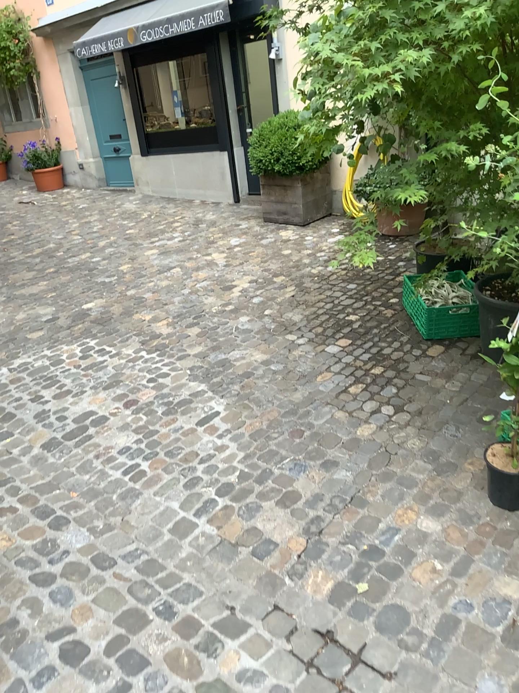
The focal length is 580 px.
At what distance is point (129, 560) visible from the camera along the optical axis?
6.95 ft

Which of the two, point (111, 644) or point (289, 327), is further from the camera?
point (289, 327)

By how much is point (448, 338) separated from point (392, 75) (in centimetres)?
195

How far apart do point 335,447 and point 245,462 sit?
1.37 ft

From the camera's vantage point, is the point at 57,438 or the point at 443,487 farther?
the point at 57,438

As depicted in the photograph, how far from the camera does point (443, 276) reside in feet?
12.6

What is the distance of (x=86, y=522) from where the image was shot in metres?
2.32

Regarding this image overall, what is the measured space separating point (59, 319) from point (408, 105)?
10.2 ft

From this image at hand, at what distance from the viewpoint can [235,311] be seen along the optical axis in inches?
168

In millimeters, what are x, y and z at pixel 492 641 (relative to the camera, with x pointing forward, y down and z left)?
(1713, 897, -694)

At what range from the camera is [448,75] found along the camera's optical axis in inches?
85.2

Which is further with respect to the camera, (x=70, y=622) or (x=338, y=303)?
(x=338, y=303)

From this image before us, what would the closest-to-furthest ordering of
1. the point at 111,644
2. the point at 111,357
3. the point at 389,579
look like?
the point at 111,644
the point at 389,579
the point at 111,357

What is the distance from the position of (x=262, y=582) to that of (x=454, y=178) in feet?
5.97

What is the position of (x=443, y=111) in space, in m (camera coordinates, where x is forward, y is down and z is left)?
(2.35, -0.93, -0.75)

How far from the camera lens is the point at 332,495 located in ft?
7.69

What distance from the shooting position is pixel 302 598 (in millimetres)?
1908

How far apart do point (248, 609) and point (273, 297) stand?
9.30 ft

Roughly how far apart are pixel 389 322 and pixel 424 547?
2.01 meters

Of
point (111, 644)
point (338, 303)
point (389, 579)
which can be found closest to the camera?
point (111, 644)

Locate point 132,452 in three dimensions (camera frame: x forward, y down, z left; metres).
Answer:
(2.75, 0.54, 0.60)

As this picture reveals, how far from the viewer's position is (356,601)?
6.16ft

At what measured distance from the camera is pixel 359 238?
2.13 metres
